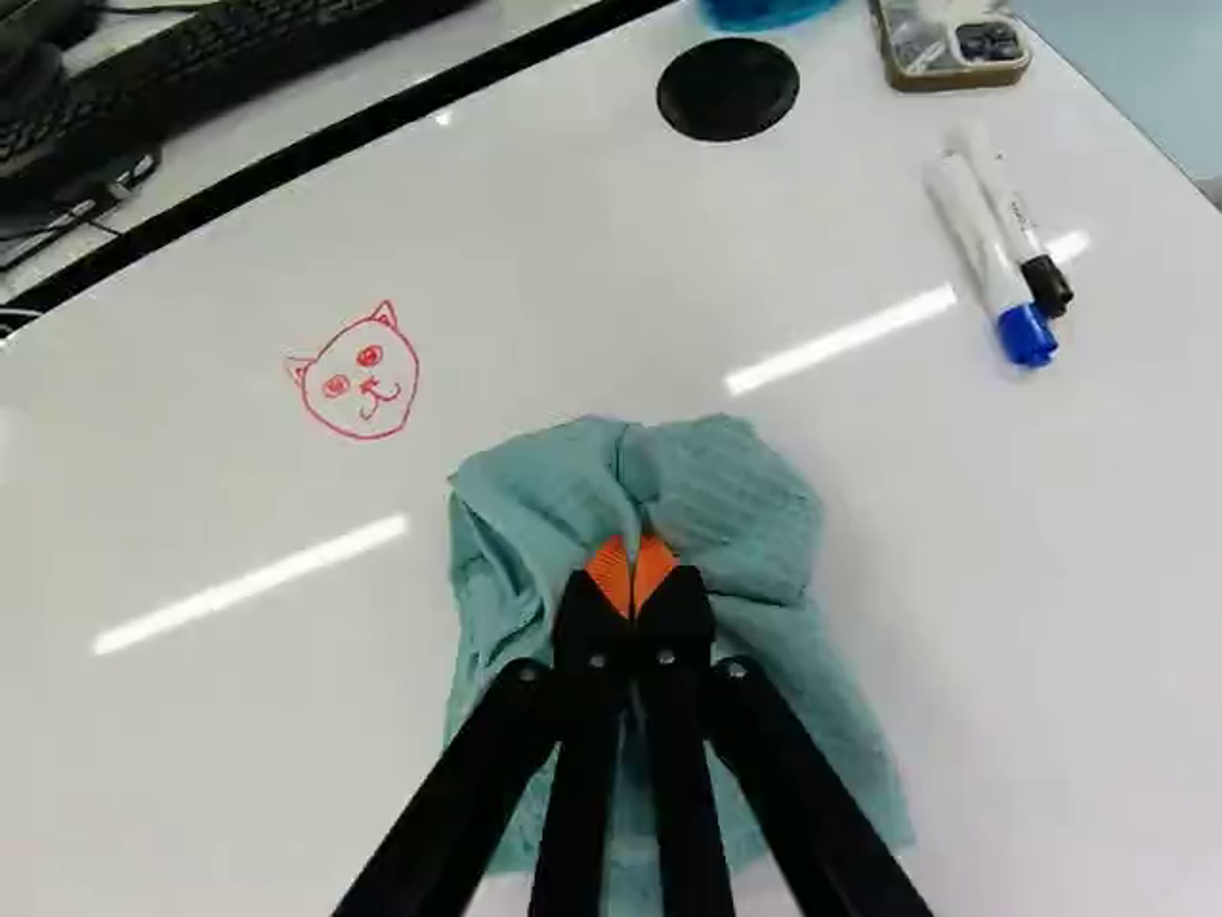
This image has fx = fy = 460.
From where this photo was taken, how far away is the phone at (940, 46) in cm?
=> Looks like 26.5 cm.
Between the keyboard and the red cat-face drawing, which is further from where the shot was taken?
=> I think the keyboard.
The black disc at (728, 86) or the green towel, farther from camera?
=> I'd go with the black disc.
